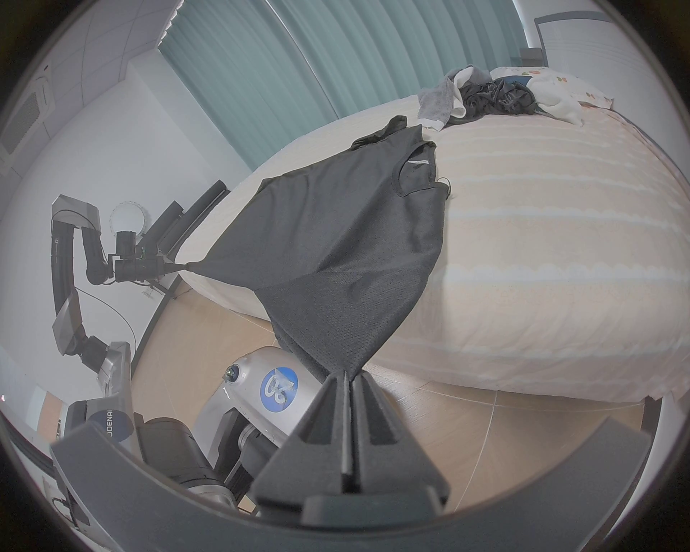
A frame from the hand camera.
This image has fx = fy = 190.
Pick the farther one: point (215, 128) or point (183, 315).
I think point (215, 128).

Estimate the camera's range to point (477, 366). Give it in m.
Depth: 0.16 metres.

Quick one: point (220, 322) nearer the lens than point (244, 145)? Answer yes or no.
yes

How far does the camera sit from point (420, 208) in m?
0.19 metres.

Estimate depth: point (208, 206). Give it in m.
Depth: 1.98 metres.

